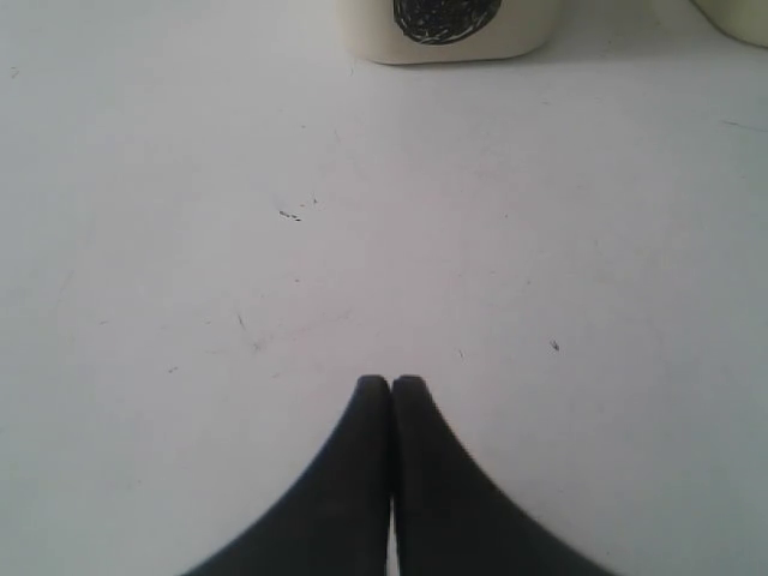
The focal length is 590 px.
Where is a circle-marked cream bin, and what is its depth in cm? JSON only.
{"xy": [385, 30], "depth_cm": 38.5}
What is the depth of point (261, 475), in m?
0.218
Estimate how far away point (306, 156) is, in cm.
34.7
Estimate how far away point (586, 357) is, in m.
0.248
